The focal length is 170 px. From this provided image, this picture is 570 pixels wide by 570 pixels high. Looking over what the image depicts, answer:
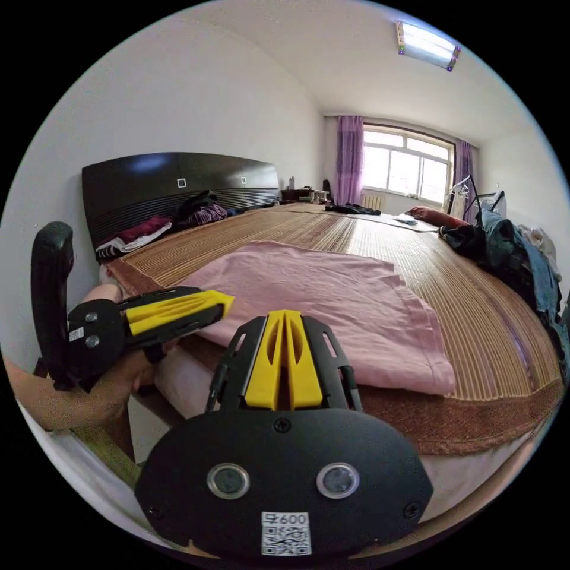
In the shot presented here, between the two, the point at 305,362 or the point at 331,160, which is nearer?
the point at 305,362

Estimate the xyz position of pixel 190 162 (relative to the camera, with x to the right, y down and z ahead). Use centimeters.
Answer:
(-91.8, -128.5, 124.1)

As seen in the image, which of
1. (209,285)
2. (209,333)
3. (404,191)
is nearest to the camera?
(209,333)

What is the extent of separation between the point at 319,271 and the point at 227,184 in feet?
6.493

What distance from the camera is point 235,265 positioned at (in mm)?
425

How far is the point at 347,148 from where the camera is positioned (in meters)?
3.604

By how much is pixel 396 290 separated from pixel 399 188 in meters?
5.431

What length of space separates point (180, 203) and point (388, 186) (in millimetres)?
5219

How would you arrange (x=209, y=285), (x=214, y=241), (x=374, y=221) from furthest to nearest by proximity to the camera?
1. (x=374, y=221)
2. (x=214, y=241)
3. (x=209, y=285)

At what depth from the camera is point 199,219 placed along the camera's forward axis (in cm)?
105.9

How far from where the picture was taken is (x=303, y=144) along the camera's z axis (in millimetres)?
3024

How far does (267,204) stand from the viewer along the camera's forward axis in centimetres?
248.5

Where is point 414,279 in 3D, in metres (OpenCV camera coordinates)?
(0.369, -0.032, 0.380)

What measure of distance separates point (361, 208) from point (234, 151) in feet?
5.960

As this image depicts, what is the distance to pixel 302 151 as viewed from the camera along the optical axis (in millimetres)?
3108

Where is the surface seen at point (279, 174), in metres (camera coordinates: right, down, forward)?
(-0.035, -2.188, 2.704)

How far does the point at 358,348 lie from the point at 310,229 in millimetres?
750

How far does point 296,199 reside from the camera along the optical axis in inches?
112.36

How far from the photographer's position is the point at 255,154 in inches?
81.38

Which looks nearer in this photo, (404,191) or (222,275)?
(222,275)

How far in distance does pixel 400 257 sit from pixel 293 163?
11.634 feet

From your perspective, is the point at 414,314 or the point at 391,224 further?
the point at 391,224

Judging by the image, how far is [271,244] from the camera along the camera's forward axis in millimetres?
535
